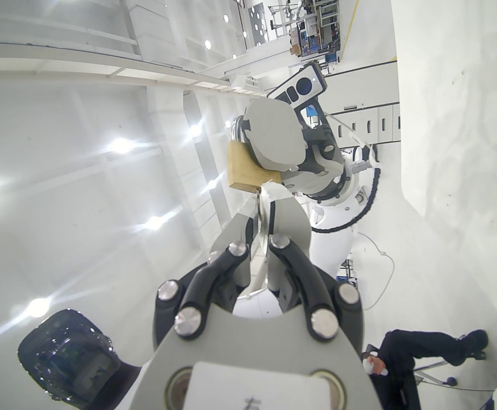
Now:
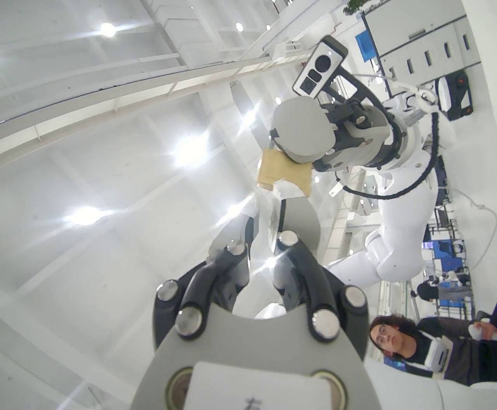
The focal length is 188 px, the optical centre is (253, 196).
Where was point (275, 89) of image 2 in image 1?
[227, 113]
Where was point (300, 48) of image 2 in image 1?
[258, 86]
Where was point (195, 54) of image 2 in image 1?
[155, 49]
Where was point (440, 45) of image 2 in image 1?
[364, 121]
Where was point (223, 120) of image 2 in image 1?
[167, 124]
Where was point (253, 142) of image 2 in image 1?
[193, 154]
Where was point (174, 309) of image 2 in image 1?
on the gripper
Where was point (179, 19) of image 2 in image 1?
[148, 9]
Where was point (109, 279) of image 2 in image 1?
out of view
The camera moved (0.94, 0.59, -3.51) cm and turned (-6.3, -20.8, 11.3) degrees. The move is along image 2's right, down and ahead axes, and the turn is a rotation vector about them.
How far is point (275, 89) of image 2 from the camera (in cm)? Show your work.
In image 1: (227, 113)
Lens distortion: small
Without the rotation = (227, 113) rotated by (6.3, 20.8, -11.3) degrees = (277, 87)
Shift in x = 277 - 275 = 2 px, too small to triangulate
Estimated depth: about 485.9 cm
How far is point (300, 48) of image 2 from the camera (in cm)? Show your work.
In image 1: (258, 86)
Lens distortion: small
Without the rotation = (258, 86) rotated by (6.3, 20.8, -11.3) degrees = (305, 42)
Shift in y = 42 - 48 = -6 px, too small to triangulate
Estimated depth: about 506.1 cm
